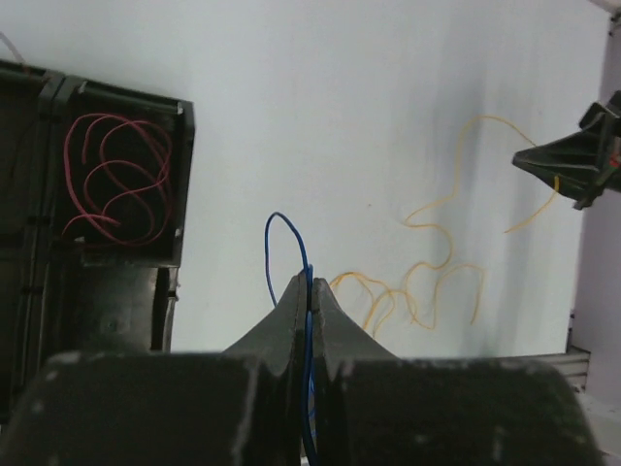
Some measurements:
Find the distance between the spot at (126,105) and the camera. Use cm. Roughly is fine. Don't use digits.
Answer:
Thirty-eight centimetres
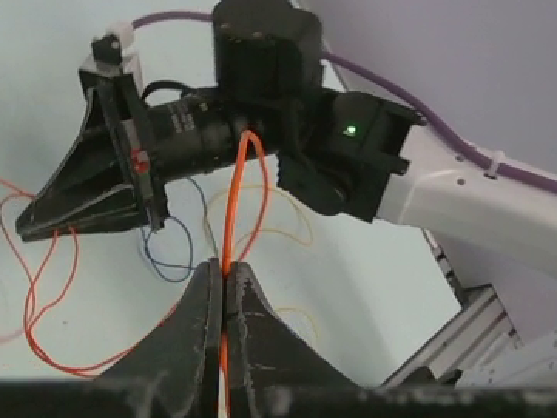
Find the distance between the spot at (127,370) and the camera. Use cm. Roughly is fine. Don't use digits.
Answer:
Eight centimetres
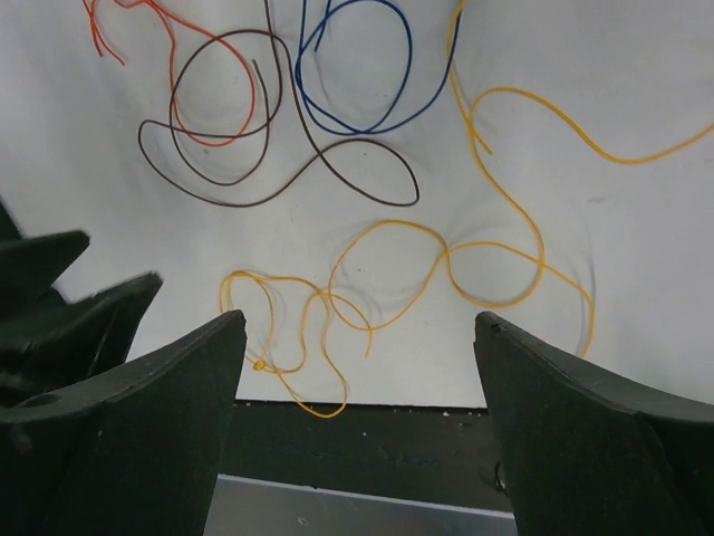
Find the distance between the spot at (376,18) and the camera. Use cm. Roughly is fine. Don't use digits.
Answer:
Twenty-four centimetres
